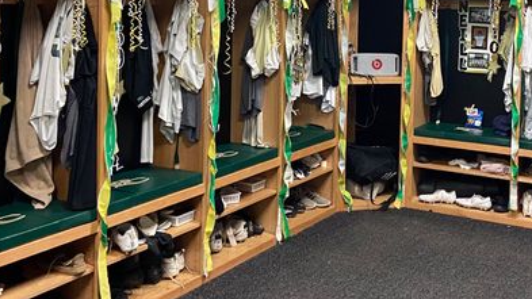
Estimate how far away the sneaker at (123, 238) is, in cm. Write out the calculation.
Opposite edges: (125, 223), (125, 254)
Real span across the line of sight: about 14.9 cm
Span in pixels = 254 - 223 = 31 px
Focal length: about 700 px
Distance = focal length * real span / span in pixels = 700 * 14.9 / 31 = 336.5 cm
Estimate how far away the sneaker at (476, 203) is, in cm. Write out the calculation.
Opposite edges: (455, 199), (492, 205)
Real span across the line of sight: about 27.5 cm
Span in pixels = sqrt((492 - 455)^2 + (205 - 199)^2) = 37 px
Distance = focal length * real span / span in pixels = 700 * 27.5 / 37 = 520.3 cm
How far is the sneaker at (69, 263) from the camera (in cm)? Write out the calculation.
Opposite edges: (52, 270), (89, 263)
Real span across the line of sight: about 16.9 cm
Span in pixels = sqrt((89 - 52)^2 + (270 - 263)^2) = 38 px
Distance = focal length * real span / span in pixels = 700 * 16.9 / 38 = 311.3 cm
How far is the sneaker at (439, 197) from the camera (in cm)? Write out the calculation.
Opposite edges: (418, 197), (457, 197)
Real span across the line of sight: about 29.7 cm
Span in pixels = 457 - 418 = 39 px
Distance = focal length * real span / span in pixels = 700 * 29.7 / 39 = 533.1 cm
